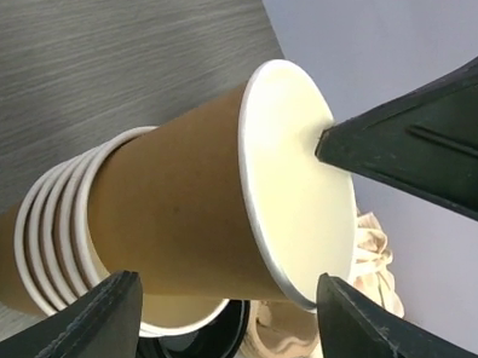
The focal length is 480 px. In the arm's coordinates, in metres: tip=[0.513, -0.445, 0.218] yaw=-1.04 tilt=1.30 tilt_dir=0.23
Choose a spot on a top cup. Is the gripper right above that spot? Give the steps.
Top cup: pixel (202, 212)
Going straight down, the gripper lands at: (227, 284)
Gap right in the picture ≈ -0.016 m
Gap up in the picture ≈ 0.019 m
Picture right, in the arm's axes = (cos(yaw), sin(yaw)) = (cos(-1.04), sin(-1.04)) = (0.506, -0.862)
Picture up, in the arm's axes = (-sin(yaw), cos(yaw)) = (0.862, 0.506)
Move = gap right · picture right + gap up · picture up = -0.016 · (0.506, -0.862) + 0.019 · (0.862, 0.506) = (0.008, 0.023) m
New position = tip + move = (0.513, -0.445) + (0.008, 0.023) = (0.521, -0.422) m
Distance to move = √(0.008² + 0.023²) = 0.024 m
Lined up (within 0.02 m)? 0.024 ≥ 0.02, so no
